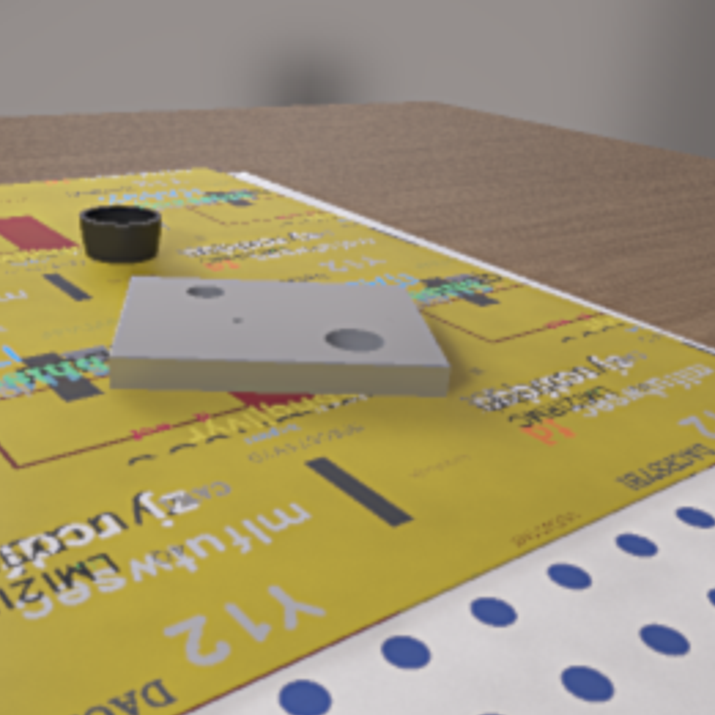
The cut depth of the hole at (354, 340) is 0.6 centimetres.
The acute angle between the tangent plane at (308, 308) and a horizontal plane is 0°.
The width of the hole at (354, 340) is 2.2 centimetres.
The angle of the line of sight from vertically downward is 67°.
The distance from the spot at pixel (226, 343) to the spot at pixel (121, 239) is 13.3 centimetres.
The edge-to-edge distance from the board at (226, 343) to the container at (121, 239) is 5.2 centimetres.
